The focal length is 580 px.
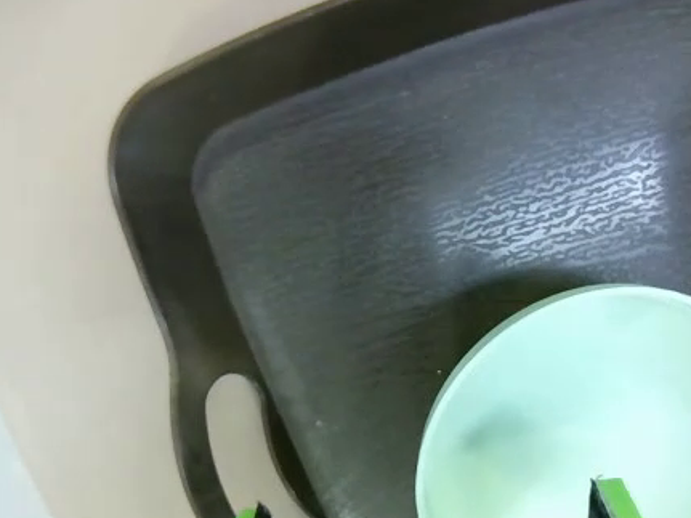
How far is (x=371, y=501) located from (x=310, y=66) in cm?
16.2

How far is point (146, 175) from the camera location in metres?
0.19

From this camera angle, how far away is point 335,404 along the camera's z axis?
0.21 meters

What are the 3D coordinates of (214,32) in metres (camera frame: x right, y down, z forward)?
(-0.047, -0.081, 0.194)

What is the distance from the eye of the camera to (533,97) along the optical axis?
0.20 metres

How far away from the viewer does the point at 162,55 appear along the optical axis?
19.5 centimetres

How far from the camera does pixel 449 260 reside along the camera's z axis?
0.20 m

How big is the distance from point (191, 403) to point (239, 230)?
65mm

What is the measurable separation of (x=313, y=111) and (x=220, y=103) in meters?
0.03

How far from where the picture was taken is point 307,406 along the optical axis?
0.21 meters

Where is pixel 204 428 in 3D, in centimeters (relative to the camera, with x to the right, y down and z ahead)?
(-5.3, 6.3, 20.7)

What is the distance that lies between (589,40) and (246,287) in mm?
155

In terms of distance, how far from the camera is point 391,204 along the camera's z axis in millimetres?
200

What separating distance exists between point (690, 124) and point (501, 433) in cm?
13.9

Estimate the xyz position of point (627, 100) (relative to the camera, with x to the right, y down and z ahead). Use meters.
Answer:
(0.104, -0.061, 0.195)

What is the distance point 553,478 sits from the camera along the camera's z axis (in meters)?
0.18

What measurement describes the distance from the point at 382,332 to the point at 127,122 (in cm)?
11.4

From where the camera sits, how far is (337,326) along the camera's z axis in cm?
20.5
